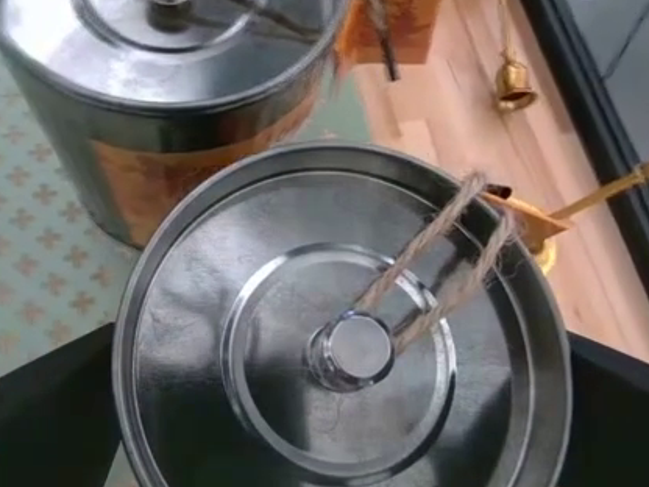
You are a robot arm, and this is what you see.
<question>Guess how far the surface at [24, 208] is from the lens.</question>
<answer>About 6.4 in</answer>
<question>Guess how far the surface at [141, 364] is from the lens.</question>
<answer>About 3.1 in</answer>
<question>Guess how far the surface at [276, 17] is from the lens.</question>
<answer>About 4.0 in</answer>
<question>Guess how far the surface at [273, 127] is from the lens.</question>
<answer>About 4.3 in</answer>
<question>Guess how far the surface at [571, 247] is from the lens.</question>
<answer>About 15.6 in</answer>
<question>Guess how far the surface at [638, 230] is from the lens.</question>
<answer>About 15.8 in</answer>
